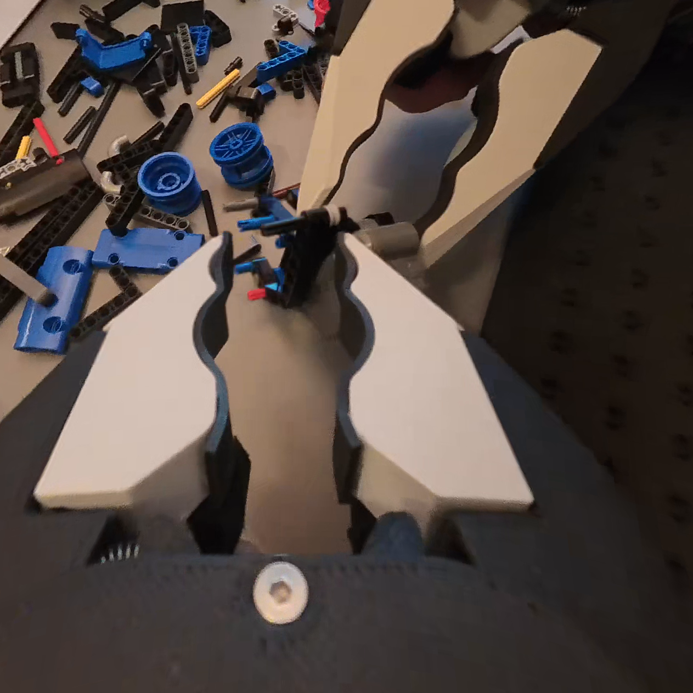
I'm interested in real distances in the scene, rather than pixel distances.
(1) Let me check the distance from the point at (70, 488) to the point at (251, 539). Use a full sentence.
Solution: The direct distance between the point at (70, 488) and the point at (251, 539) works out to 13.2 centimetres.
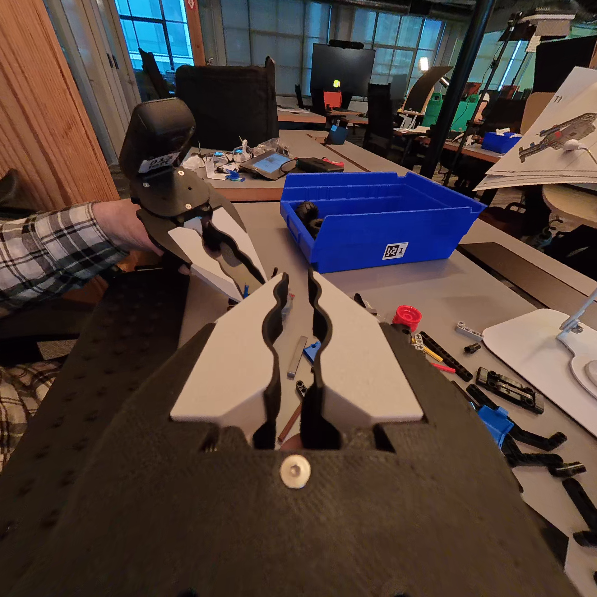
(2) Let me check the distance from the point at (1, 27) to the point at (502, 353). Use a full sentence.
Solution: The direct distance between the point at (1, 27) and the point at (502, 353) works out to 78.1 centimetres.
